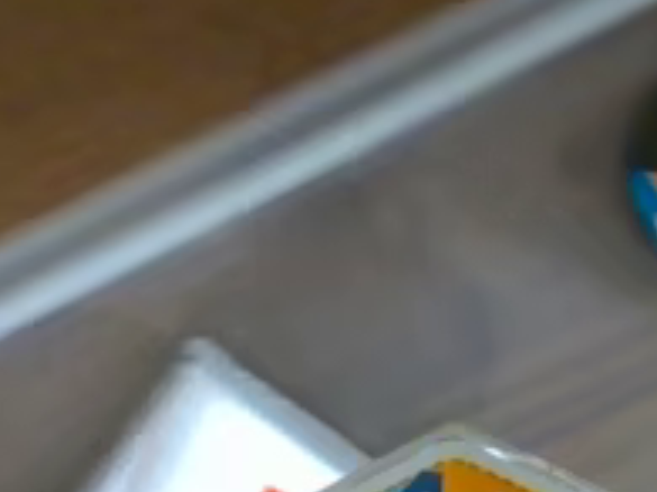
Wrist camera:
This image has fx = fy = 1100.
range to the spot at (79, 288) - 20 cm.
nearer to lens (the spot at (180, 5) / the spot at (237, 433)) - The spot at (237, 433).
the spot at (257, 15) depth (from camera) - 20 cm.
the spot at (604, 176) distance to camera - 20 cm.
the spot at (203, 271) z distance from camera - 20 cm.
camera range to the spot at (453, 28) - 20 cm.
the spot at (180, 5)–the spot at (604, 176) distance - 8 cm.
